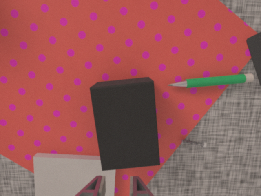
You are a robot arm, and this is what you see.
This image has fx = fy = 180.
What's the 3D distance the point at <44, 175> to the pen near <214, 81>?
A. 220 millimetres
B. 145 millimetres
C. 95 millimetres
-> A
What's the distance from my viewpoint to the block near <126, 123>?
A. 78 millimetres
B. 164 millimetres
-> B
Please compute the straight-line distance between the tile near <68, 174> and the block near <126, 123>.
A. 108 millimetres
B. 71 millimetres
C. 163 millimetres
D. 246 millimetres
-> A
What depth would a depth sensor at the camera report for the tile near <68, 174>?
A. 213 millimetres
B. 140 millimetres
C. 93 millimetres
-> A
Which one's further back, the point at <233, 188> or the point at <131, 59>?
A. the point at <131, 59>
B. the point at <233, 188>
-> B
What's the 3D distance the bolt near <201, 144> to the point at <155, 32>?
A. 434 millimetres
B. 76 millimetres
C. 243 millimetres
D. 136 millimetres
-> D
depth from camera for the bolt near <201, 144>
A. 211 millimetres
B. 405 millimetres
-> A
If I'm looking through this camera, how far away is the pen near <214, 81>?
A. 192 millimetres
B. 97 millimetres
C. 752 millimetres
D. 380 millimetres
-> A
